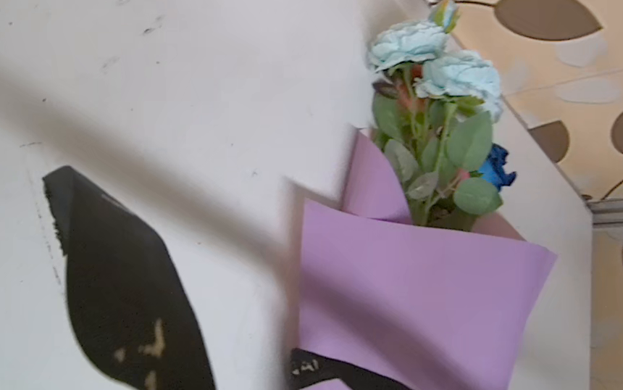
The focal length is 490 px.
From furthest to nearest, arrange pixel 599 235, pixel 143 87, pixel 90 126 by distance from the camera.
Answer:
pixel 599 235
pixel 143 87
pixel 90 126

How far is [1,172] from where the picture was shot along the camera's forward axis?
238mm

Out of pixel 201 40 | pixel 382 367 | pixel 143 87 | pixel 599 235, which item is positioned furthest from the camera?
pixel 599 235

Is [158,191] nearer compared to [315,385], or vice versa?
[158,191]

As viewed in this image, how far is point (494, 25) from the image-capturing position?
662mm

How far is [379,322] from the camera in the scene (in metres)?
0.403

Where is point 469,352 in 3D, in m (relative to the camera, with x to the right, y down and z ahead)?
(0.117, 0.114, 0.423)

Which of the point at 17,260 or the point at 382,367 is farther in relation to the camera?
the point at 382,367

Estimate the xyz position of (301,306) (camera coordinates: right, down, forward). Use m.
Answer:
(-0.011, 0.079, 0.381)

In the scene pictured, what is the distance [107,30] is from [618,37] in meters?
0.605

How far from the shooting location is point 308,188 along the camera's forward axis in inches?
16.49

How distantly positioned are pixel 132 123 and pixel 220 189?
3.14 inches

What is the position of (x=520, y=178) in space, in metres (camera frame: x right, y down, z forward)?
(0.271, -0.024, 0.730)

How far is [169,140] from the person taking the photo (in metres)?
0.321

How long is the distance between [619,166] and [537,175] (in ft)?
0.541

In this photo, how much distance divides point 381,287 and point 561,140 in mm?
545

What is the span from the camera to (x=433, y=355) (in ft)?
1.348

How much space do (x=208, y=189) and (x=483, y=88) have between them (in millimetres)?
262

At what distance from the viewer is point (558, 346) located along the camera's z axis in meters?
0.746

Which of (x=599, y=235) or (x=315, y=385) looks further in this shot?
(x=599, y=235)

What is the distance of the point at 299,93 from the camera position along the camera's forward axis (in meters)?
0.424

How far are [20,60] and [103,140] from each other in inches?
2.57

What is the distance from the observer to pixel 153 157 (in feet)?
1.017
